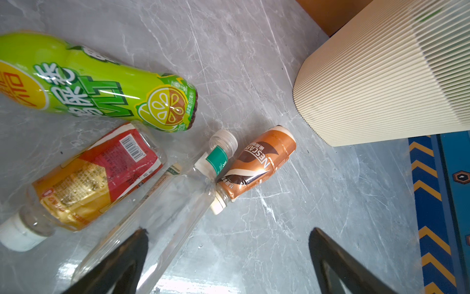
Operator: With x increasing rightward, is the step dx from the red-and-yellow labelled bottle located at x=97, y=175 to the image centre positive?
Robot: Yes.
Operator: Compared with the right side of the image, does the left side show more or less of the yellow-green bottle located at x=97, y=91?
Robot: More.
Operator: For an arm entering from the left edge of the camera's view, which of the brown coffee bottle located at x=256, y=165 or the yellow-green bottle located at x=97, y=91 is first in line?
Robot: The yellow-green bottle.
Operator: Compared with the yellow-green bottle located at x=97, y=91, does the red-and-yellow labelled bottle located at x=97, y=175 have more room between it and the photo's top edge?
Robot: Yes.
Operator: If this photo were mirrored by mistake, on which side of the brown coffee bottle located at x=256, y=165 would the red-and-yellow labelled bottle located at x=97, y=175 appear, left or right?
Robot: Right.
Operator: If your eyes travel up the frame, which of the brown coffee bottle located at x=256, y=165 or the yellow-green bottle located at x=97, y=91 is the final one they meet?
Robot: The yellow-green bottle.
